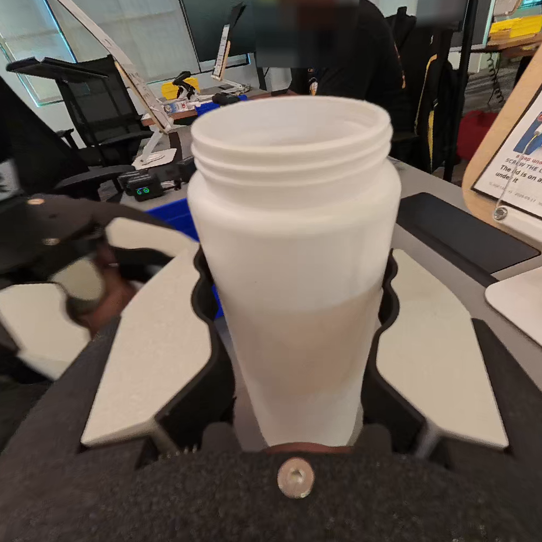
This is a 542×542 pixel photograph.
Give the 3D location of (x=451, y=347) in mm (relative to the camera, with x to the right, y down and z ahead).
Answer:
(48, 20, 73)

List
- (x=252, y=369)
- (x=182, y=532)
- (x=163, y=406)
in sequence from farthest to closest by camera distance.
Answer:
(x=252, y=369) > (x=163, y=406) > (x=182, y=532)

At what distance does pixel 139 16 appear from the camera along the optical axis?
13.234 feet

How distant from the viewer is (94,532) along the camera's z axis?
1.81 inches

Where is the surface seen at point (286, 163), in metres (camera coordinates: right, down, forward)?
(0.004, -0.026, 0.071)

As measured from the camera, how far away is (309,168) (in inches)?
2.79

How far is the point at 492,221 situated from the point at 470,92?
14.173 feet

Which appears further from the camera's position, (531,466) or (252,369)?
(252,369)

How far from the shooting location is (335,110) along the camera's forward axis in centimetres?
10.1

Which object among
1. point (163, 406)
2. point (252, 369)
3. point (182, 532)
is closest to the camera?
point (182, 532)

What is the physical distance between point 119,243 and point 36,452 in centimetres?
16.4

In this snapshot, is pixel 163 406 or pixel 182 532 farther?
pixel 163 406

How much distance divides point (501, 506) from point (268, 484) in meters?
0.039

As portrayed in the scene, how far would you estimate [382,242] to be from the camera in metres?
0.092

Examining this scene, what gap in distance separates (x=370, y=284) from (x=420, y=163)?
1393mm

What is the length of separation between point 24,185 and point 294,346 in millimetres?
1238

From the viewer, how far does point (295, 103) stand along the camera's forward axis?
0.107 meters

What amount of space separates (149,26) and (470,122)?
422.1cm

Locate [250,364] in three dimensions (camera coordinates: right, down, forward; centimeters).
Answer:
(-0.7, 4.0, 12.7)

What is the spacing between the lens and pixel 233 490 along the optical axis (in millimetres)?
48

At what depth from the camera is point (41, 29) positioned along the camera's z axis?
3.952 m

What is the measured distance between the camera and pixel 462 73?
2.683 ft
